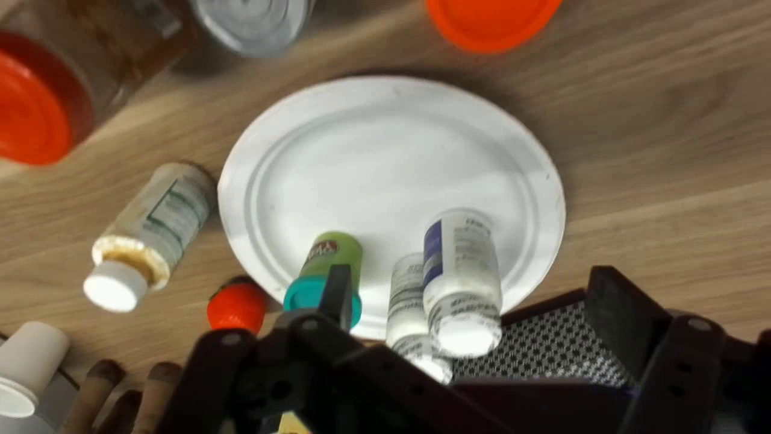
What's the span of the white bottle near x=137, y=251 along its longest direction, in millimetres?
100 millimetres, roughly.
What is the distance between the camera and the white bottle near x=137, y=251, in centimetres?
The white bottle near x=137, y=251 sits about 23.3 centimetres away.
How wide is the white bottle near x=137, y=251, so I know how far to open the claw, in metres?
About 0.041 metres across.
